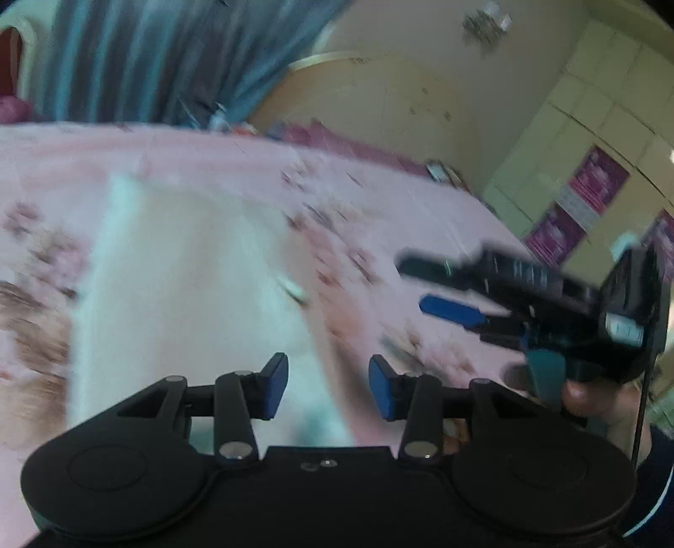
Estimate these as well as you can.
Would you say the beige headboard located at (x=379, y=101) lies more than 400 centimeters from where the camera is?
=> Nope.
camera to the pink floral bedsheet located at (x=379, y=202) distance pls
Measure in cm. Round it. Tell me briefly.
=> The pink floral bedsheet located at (x=379, y=202) sits about 59 centimeters away.
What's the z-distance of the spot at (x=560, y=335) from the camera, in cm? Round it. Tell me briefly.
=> Depth: 17 centimeters.
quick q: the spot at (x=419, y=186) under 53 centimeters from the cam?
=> Nope.
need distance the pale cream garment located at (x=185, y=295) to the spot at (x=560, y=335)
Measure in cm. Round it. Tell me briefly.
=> approx 30 centimeters
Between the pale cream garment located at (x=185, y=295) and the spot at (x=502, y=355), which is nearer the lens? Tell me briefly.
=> The pale cream garment located at (x=185, y=295), I think.
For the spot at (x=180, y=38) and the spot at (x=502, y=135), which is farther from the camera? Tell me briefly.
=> Farther: the spot at (x=502, y=135)
